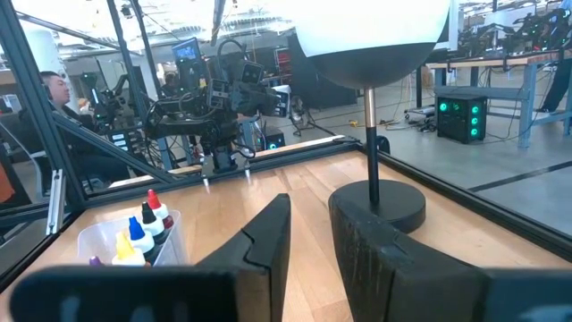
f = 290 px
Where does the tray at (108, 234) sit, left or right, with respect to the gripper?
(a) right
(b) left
(b) left
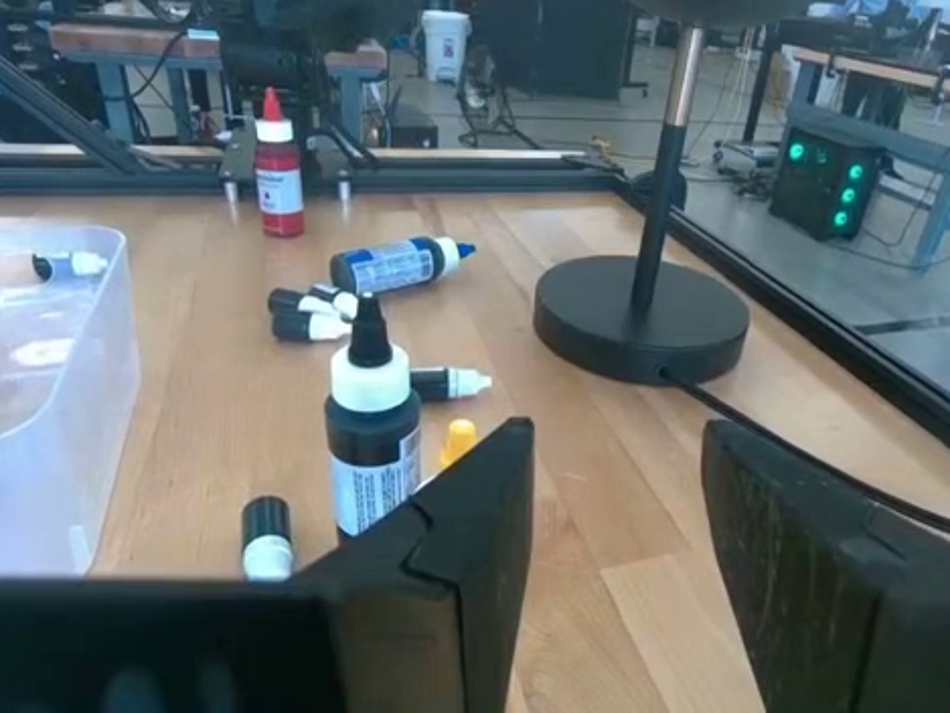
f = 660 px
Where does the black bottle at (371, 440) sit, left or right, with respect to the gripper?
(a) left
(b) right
(a) left
